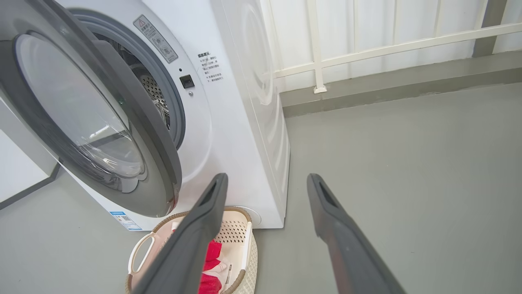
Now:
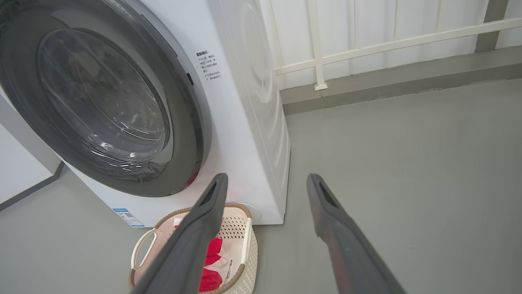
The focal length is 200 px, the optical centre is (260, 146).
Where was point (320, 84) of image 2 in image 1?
[319, 87]
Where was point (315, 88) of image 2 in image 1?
[315, 91]
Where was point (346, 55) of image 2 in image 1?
[345, 59]
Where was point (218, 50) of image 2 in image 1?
[220, 51]
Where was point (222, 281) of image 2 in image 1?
[221, 286]
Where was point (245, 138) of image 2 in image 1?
[246, 141]
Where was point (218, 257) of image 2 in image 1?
[218, 262]
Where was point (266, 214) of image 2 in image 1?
[266, 218]
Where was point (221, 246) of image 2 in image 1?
[220, 250]
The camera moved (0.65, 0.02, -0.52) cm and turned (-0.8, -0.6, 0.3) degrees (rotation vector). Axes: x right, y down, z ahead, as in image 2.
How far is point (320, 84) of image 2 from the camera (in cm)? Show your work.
In image 1: (319, 87)
Lens distortion: small
With the camera's turn undone = (319, 87) rotated by (0.8, 0.6, -0.3) degrees = (321, 83)
Disparity in x = 321 - 320 = 1 px, too small to triangulate
Depth ≈ 112.4 cm
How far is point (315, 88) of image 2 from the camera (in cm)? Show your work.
In image 1: (315, 91)
Lens distortion: small
With the camera's turn undone = (315, 91) rotated by (0.8, 0.6, -0.3) degrees = (317, 88)
Disparity in x = 317 - 315 = 2 px, too small to triangulate
Depth ≈ 111.7 cm
